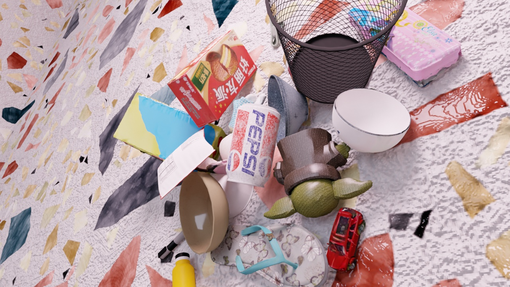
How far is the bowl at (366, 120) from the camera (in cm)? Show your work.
Edges: (331, 119), (410, 119)
Real size ≈ 12.1 cm
Size in the image = 410 − 331 = 79 px
Focal length ≈ 370 px
Distance from the camera = focal length × real size ÷ size in the image = 370 × 12.1 ÷ 79 = 56.7 cm
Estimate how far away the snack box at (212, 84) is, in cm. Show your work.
Edges: (184, 108), (247, 50)
Real size ≈ 18.6 cm
Size in the image = √((247 − 184)² + (108 − 50)²) = 86 px
Distance from the camera = focal length × real size ÷ size in the image = 370 × 18.6 ÷ 86 = 80.0 cm
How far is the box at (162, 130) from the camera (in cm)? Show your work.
Edges: (123, 115), (218, 153)
Real size ≈ 22.9 cm
Size in the image = √((218 − 123)² + (153 − 115)²) = 102 px
Distance from the camera = focal length × real size ÷ size in the image = 370 × 22.9 ÷ 102 = 83.1 cm
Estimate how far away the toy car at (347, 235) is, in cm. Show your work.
Edges: (352, 209), (338, 270)
Real size ≈ 9.2 cm
Size in the image = √((352 − 338)² + (270 − 209)²) = 63 px
Distance from the camera = focal length × real size ÷ size in the image = 370 × 9.2 ÷ 63 = 54.0 cm
